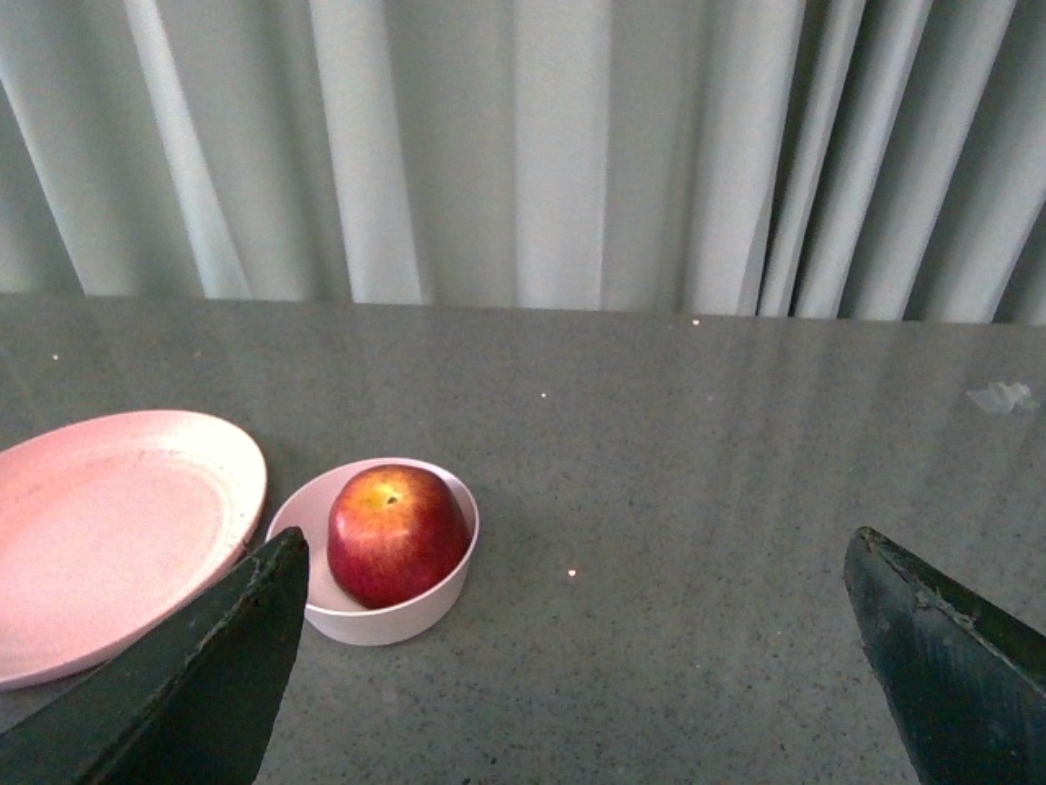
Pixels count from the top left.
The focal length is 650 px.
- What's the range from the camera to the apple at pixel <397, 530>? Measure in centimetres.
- 34.2 centimetres
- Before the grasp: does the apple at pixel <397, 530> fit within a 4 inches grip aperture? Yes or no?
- Yes
